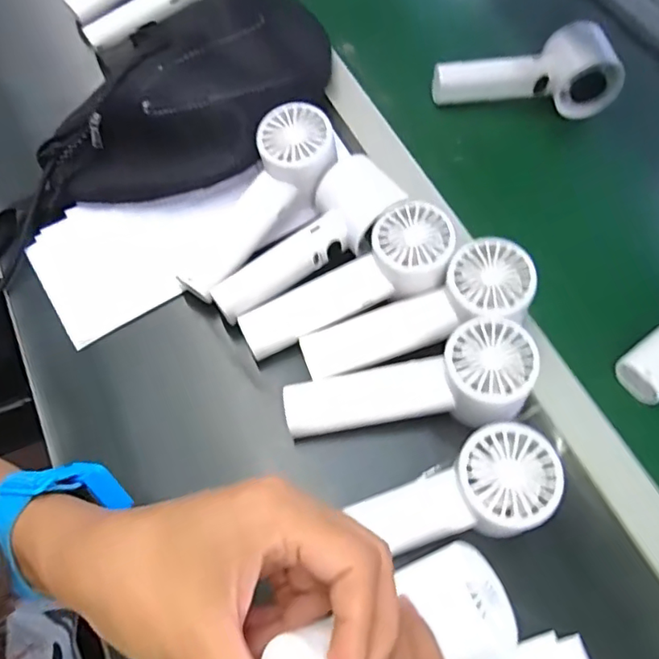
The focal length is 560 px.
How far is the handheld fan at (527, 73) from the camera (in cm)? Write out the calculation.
Edges: (435, 103), (614, 48)
Physical span ≈ 16.2 cm
Span in pixels = √((614 - 435)² + (103 - 48)²) = 187 px
Depth = focal length × physical span / span in pixels = 560 × 16.2 / 187 = 48.5 cm
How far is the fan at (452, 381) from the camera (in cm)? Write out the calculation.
Edges: (285, 418), (539, 357)
Physical span ≈ 16.3 cm
Span in pixels = √((539 - 285)² + (418 - 357)²) = 261 px
Depth = focal length × physical span / span in pixels = 560 × 16.3 / 261 = 35.0 cm
